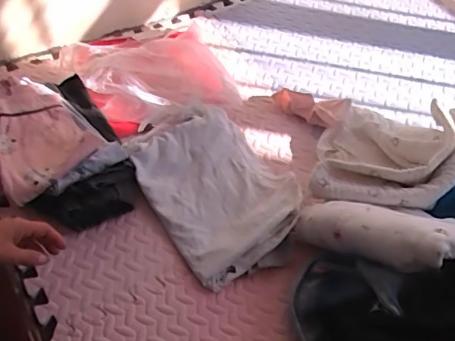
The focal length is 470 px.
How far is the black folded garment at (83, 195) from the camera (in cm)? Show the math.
Opposite edges: (28, 206), (133, 164)
Actual span: about 18.5 cm
Apparent span = sqrt((133 - 28)^2 + (206 - 164)^2) = 113 px
Depth = focal length * actual span / apparent span = 470 * 18.5 / 113 = 76.9 cm
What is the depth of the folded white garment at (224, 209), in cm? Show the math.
Opposite edges: (174, 109), (269, 266)
Actual span: about 31.7 cm
Apparent span = sqrt((269 - 174)^2 + (266 - 109)^2) = 184 px
Depth = focal length * actual span / apparent span = 470 * 31.7 / 184 = 81.0 cm
